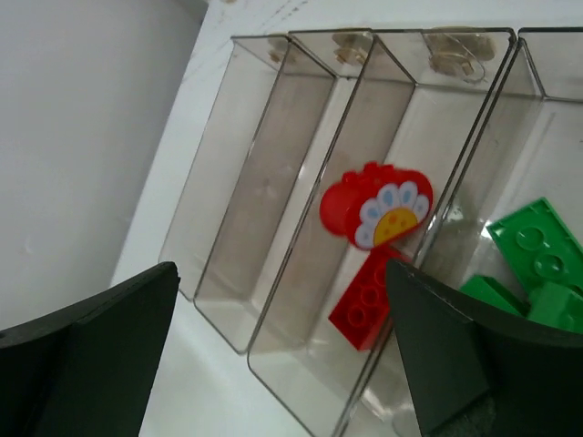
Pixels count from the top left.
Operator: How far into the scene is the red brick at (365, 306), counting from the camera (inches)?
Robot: 9.1 in
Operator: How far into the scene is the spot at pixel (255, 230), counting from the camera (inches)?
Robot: 12.5 in
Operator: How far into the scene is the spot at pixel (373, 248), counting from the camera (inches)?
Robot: 8.4 in
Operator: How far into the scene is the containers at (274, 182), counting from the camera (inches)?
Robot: 12.3 in
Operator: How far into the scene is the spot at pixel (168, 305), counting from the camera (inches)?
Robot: 5.5 in
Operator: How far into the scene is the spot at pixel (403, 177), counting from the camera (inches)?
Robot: 8.0 in
